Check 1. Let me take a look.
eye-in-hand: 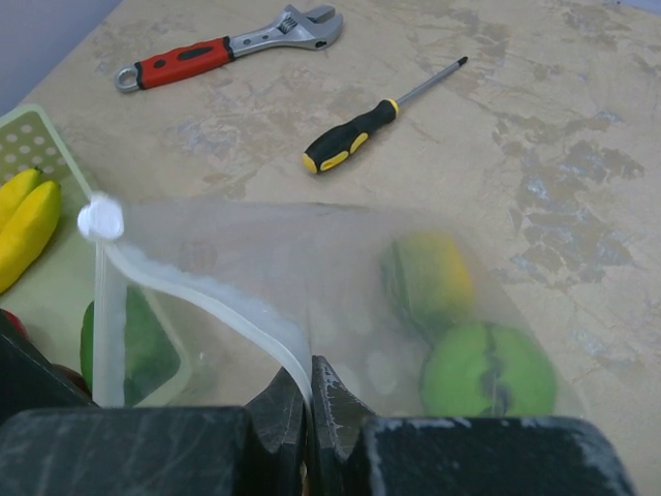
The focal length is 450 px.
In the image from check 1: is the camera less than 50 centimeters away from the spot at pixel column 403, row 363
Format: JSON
{"result": true}

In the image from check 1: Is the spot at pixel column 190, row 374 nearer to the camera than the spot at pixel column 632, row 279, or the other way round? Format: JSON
{"result": "spot at pixel column 190, row 374"}

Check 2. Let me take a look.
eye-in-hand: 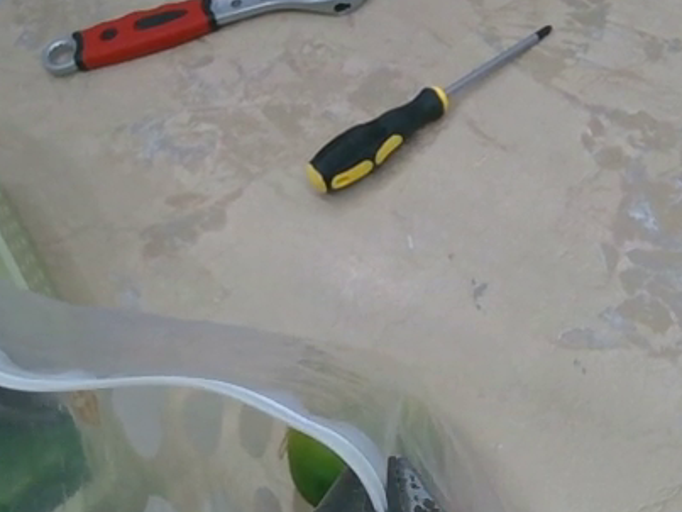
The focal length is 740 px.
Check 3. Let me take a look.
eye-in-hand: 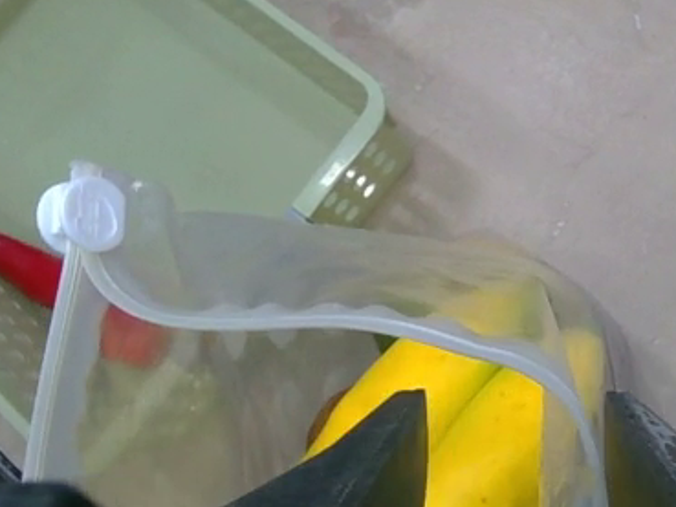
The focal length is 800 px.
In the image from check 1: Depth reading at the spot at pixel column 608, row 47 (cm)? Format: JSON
{"result_cm": 44}

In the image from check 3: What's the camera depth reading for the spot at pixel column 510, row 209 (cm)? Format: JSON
{"result_cm": 40}

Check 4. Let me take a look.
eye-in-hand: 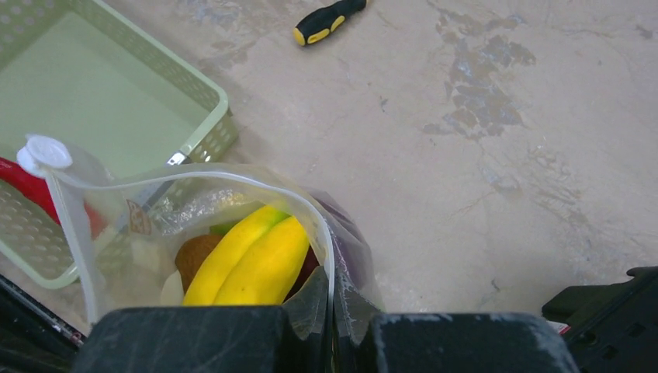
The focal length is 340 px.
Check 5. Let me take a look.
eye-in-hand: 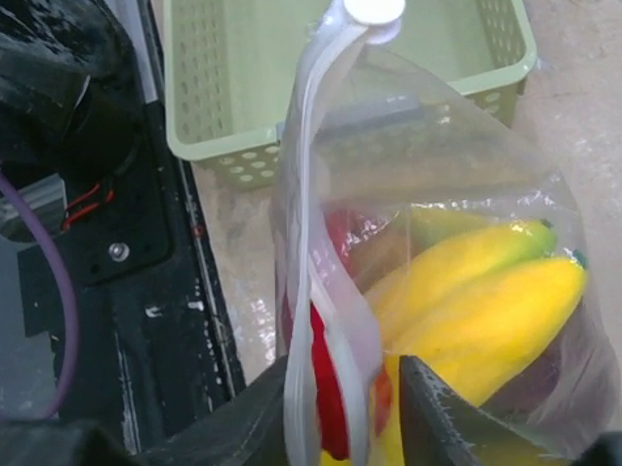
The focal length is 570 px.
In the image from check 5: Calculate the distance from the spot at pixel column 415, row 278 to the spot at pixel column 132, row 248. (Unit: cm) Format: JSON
{"result_cm": 28}

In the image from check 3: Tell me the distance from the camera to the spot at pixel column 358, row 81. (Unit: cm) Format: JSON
{"result_cm": 36}

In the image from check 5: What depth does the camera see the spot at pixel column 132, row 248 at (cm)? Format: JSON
{"result_cm": 40}

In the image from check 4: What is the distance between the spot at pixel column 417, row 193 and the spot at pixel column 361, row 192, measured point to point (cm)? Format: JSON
{"result_cm": 6}

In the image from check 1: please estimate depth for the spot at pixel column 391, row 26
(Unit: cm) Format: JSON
{"result_cm": 49}

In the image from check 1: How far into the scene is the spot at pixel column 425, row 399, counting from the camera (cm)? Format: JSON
{"result_cm": 33}

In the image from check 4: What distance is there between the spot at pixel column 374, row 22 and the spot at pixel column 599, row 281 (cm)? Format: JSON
{"result_cm": 38}

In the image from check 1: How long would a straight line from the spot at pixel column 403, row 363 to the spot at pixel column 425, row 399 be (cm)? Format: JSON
{"result_cm": 3}

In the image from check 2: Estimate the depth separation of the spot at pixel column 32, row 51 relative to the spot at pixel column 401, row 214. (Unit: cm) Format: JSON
{"result_cm": 13}

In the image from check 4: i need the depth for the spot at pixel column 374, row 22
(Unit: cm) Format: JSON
{"result_cm": 41}

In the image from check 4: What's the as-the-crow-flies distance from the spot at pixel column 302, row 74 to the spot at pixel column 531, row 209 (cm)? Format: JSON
{"result_cm": 30}

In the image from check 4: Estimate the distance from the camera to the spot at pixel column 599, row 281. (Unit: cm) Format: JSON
{"result_cm": 34}

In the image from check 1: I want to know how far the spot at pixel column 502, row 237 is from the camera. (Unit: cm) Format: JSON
{"result_cm": 38}

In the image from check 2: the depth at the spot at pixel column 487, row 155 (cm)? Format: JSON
{"result_cm": 47}

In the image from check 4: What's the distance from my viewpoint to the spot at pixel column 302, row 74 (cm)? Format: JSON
{"result_cm": 39}

